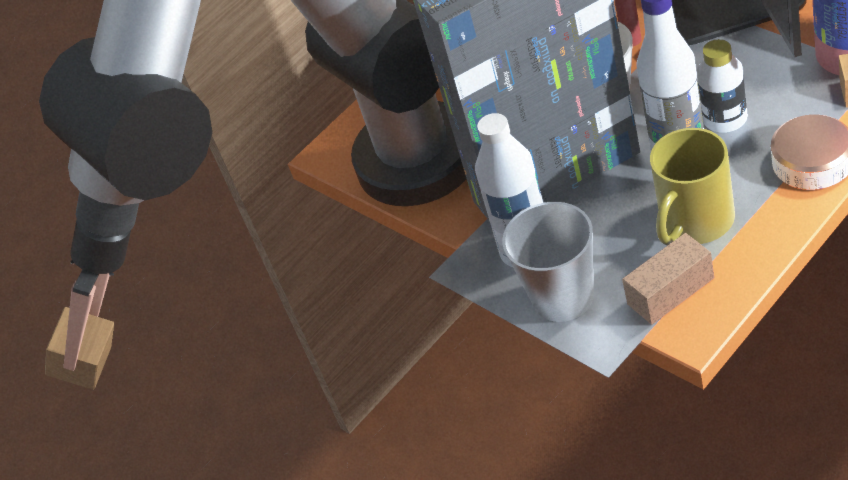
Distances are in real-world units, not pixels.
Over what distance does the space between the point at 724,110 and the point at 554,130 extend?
199mm

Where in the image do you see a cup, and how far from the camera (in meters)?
(549,247), 1.596 meters

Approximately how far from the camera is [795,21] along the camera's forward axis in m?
1.56

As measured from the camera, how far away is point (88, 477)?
2.44m

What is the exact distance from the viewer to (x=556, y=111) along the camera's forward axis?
5.295 ft

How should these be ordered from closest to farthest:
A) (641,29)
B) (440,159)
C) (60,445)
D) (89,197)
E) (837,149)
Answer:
(89,197)
(837,149)
(440,159)
(641,29)
(60,445)

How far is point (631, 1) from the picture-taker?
5.864 ft

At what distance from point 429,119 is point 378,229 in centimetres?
55.6

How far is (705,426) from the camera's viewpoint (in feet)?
7.37

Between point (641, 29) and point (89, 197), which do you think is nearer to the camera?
point (89, 197)

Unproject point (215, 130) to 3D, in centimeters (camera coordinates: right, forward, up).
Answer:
(-25.8, 191.1, 13.6)

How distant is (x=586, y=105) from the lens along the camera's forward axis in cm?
163.0

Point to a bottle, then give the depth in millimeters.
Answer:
[666, 74], 1579 millimeters

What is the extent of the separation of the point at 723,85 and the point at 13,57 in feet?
6.51

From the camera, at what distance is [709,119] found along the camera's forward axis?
5.586 feet

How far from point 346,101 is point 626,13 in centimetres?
44.7

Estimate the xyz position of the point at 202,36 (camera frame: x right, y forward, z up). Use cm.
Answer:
(-26.3, 183.5, 24.2)

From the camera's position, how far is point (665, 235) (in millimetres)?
1563

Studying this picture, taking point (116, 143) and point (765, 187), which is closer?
point (116, 143)
